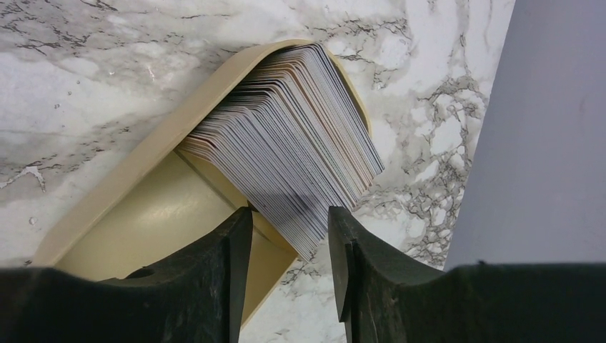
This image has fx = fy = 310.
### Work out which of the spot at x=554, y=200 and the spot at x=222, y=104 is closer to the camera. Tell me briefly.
It looks like the spot at x=222, y=104 is nearer.

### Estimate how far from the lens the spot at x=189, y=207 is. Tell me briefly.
Somewhere near 17.7 cm.

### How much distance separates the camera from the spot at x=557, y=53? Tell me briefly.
Looks like 32.7 cm.

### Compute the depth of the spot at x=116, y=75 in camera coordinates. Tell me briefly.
It's roughly 14.5 cm from the lens.

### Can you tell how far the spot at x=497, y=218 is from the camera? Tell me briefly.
38.3 cm or so.

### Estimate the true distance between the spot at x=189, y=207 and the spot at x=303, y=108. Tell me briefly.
Looks like 8.9 cm.

